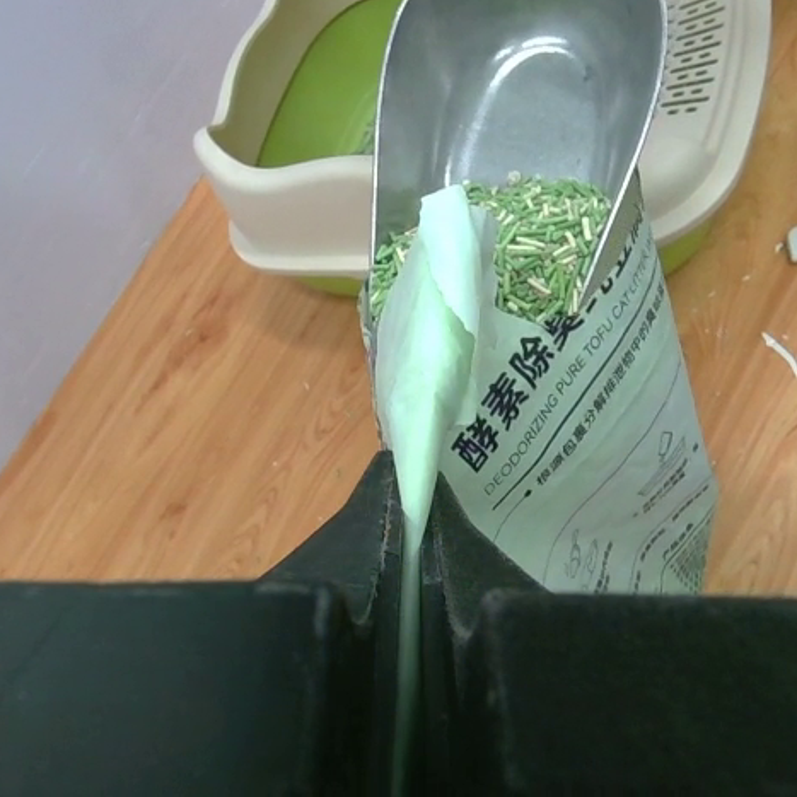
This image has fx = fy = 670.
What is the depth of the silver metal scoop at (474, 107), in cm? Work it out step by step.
Actual size ≈ 7.8 cm
Endpoints: (381, 88), (642, 141)
Size in the image = √((642 - 381)² + (141 - 88)²) = 266 px
Depth = focal length · actual size / size in the image = 670 · 7.8 / 266 = 19.6 cm
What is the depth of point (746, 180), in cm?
42.4
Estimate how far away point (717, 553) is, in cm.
34.3
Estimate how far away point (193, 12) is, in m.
0.650
